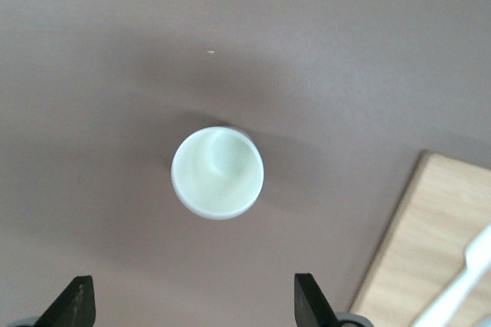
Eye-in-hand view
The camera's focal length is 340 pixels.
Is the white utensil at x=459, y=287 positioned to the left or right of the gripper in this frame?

right

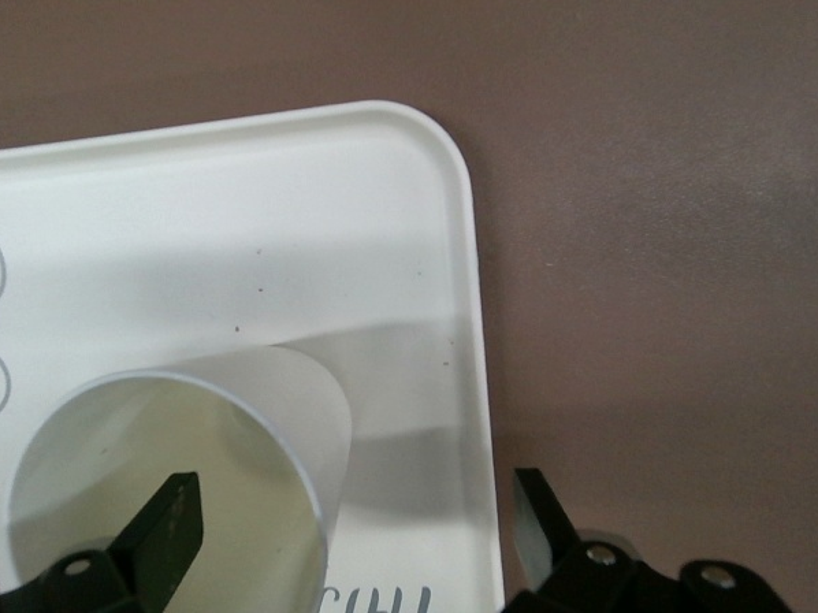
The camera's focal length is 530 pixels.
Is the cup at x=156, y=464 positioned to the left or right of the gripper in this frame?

left

